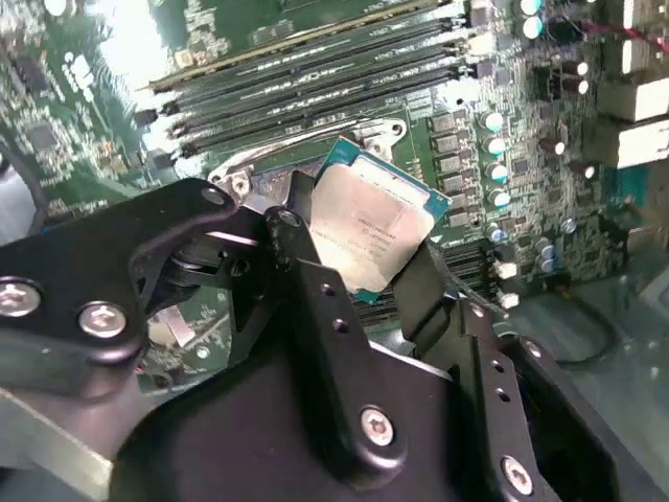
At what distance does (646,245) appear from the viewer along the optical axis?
0.208m

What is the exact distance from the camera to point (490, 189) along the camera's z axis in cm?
21.9

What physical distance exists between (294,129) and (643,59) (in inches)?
6.17

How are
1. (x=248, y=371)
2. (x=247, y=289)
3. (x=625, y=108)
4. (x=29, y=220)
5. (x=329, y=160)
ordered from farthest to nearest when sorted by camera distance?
(x=29, y=220)
(x=625, y=108)
(x=329, y=160)
(x=247, y=289)
(x=248, y=371)

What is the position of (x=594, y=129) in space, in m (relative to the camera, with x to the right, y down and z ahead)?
(0.128, -0.058, 0.200)

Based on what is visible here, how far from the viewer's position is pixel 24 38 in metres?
0.182

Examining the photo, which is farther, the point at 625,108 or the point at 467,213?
the point at 467,213

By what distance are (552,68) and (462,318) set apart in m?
0.140

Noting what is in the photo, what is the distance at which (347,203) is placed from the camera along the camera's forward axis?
0.142 meters

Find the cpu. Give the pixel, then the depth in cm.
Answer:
[366,222], 14.3 cm

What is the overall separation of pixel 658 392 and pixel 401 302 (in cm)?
12.5

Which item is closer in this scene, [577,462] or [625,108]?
[577,462]

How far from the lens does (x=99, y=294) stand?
66 millimetres

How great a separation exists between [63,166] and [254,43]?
11.6cm

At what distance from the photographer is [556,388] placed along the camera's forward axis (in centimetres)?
10.3

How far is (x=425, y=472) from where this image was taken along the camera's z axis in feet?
0.225

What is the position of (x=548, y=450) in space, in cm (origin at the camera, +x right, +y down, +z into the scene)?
(5.2, 4.8, 9.8)

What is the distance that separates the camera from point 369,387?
70mm
